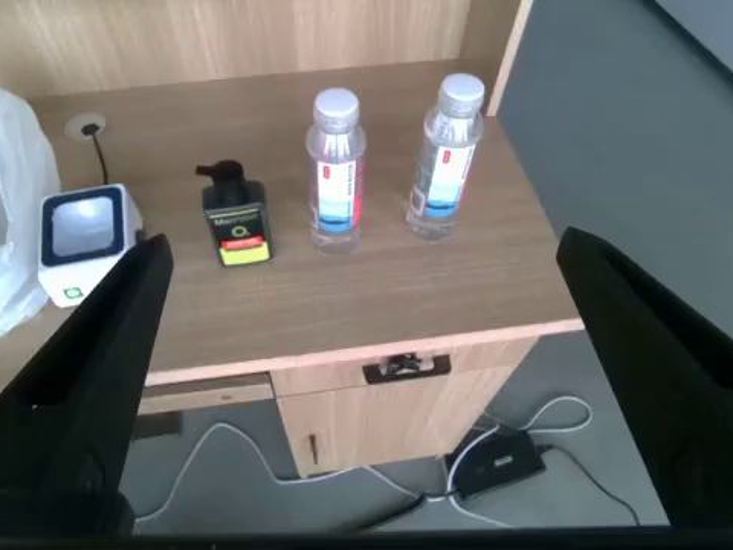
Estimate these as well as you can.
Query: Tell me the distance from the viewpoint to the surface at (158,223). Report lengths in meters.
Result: 0.597 meters.
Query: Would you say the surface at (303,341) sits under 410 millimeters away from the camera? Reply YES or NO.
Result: NO.
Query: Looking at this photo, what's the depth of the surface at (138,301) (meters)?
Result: 0.094 meters.
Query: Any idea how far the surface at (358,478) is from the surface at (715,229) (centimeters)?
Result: 138.0 centimeters.
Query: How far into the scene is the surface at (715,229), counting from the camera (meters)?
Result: 1.670 meters.
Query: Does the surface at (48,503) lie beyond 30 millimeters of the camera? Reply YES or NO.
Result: YES.
